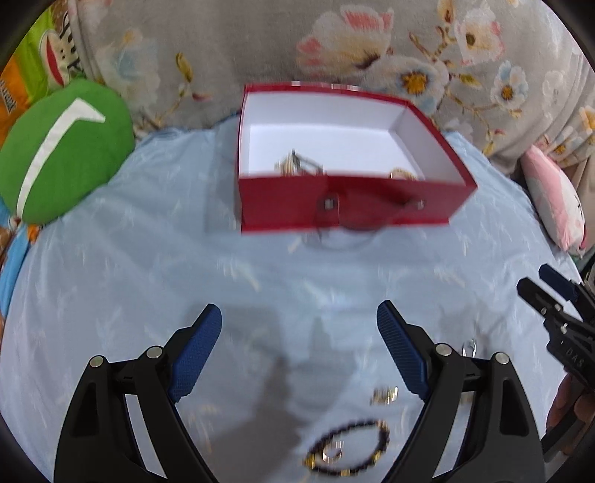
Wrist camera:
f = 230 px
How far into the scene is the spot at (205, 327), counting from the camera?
91 millimetres.
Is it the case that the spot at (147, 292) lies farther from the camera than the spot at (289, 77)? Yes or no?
No.
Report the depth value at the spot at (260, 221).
267 millimetres.
